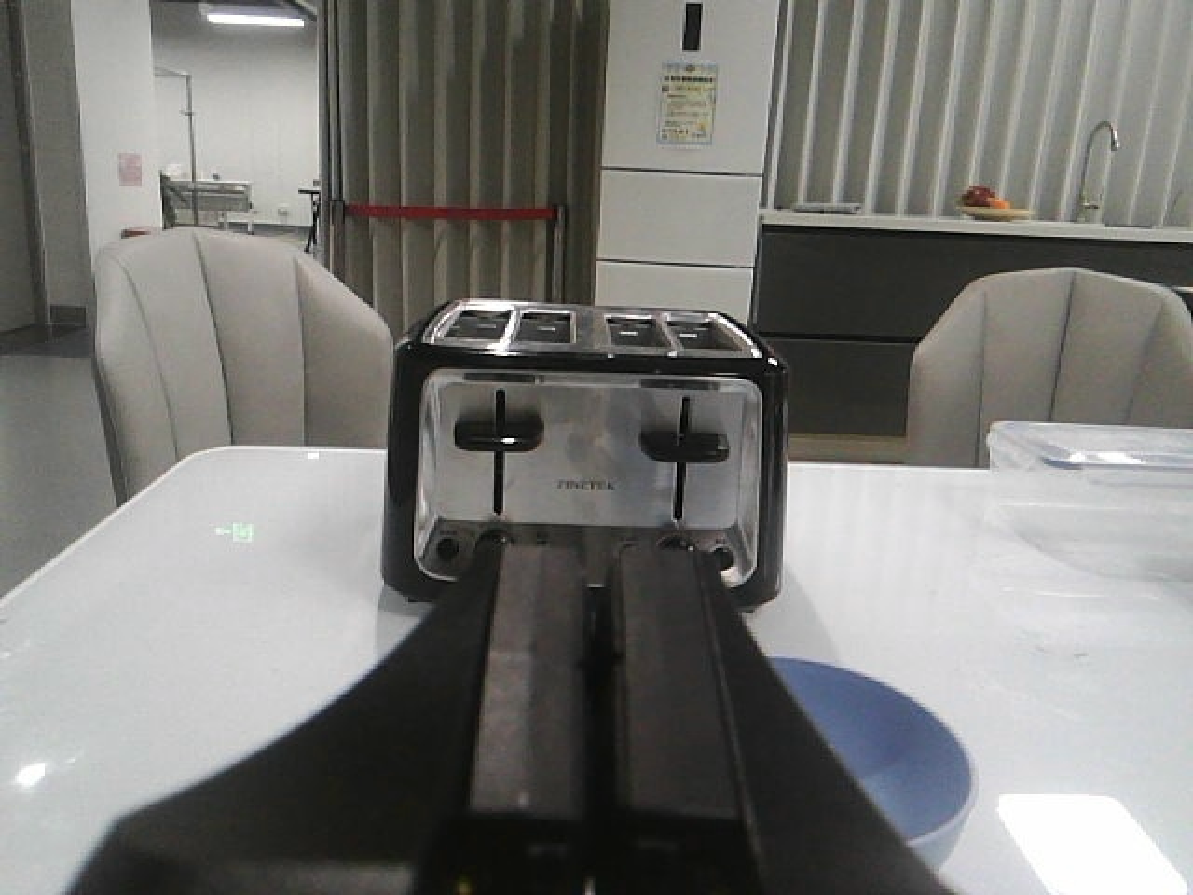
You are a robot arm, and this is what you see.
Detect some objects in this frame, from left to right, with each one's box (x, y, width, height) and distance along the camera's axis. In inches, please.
- beige chair: [95, 229, 296, 273], 60.3 in
- silver black toaster: [382, 298, 405, 308], 22.3 in
- blue bowl: [772, 658, 203, 209], 16.1 in
- beige chair: [908, 268, 285, 198], 66.7 in
- clear plastic container: [988, 421, 205, 159], 29.4 in

